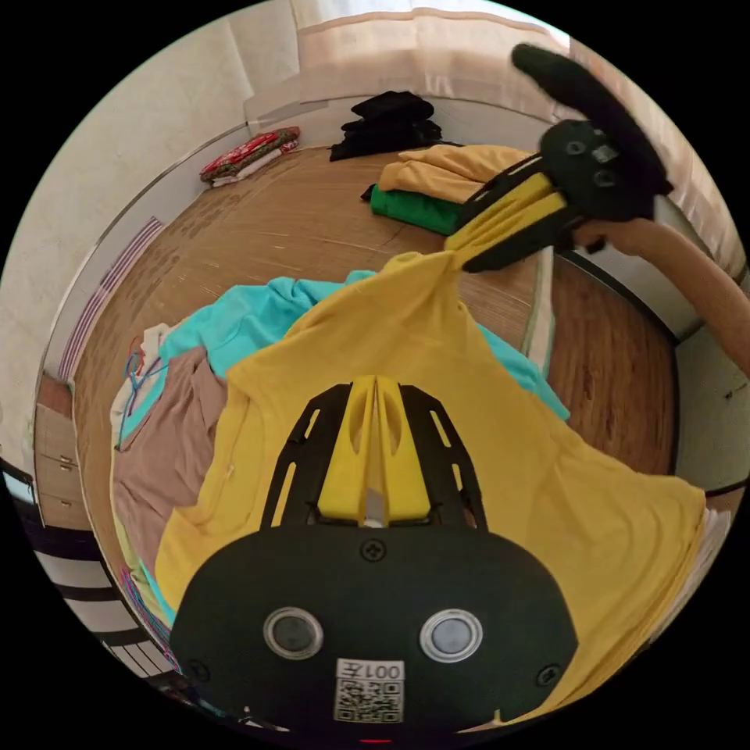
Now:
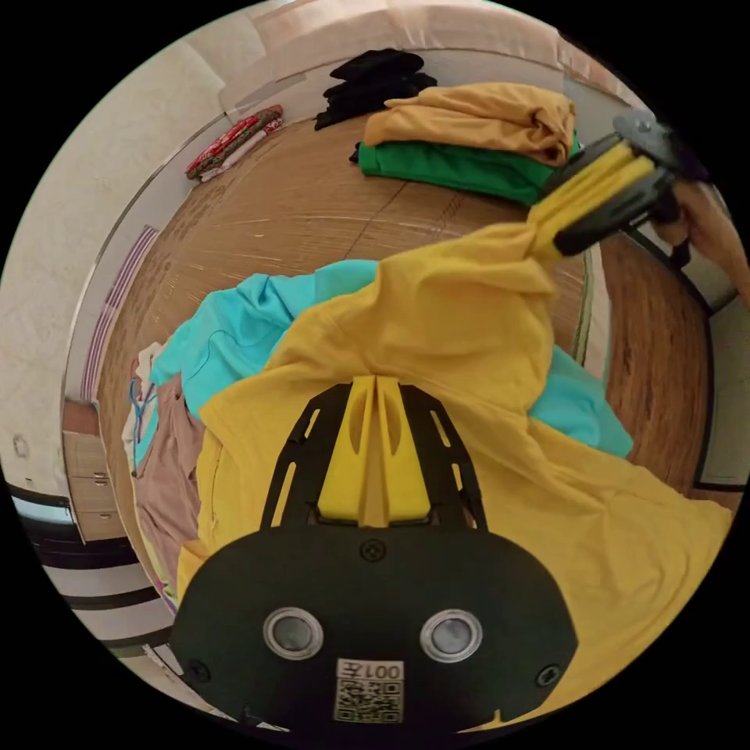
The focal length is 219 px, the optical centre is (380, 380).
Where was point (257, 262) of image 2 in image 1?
[278, 269]
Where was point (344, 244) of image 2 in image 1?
[356, 266]
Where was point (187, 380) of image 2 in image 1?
[212, 350]
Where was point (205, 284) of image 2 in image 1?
[221, 280]
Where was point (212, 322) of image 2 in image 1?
[242, 306]
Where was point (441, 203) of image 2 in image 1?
[430, 244]
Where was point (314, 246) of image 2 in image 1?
[330, 264]
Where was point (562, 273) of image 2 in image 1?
[514, 298]
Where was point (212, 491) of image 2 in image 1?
[234, 436]
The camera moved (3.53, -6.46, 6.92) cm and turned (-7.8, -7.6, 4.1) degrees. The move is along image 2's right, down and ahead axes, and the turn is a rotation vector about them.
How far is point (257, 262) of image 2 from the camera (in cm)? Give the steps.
Same point in image 1: (278, 269)
Lens distortion: too large to triangulate
Estimated depth ≈ 31.5 cm
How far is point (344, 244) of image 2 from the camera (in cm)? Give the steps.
Same point in image 1: (356, 266)
Lens distortion: too large to triangulate
Estimated depth ≈ 26.5 cm
